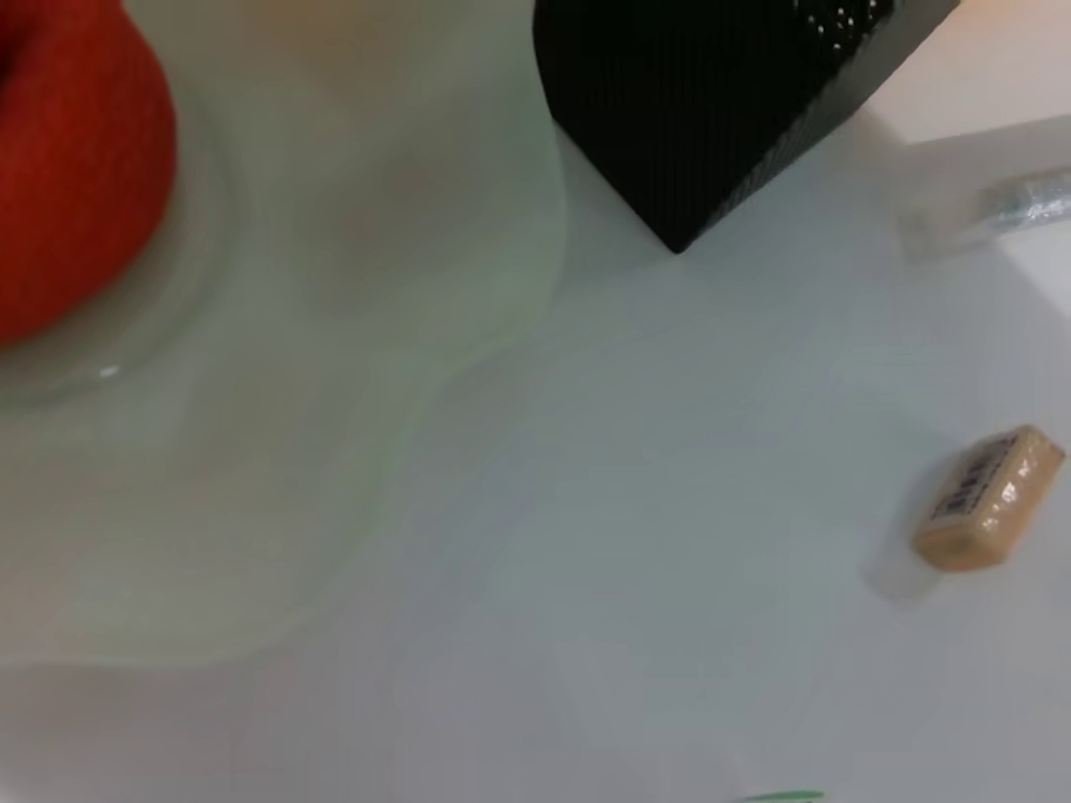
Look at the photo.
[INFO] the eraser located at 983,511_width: 2.2 centimetres
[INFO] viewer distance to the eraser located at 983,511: 22.5 centimetres
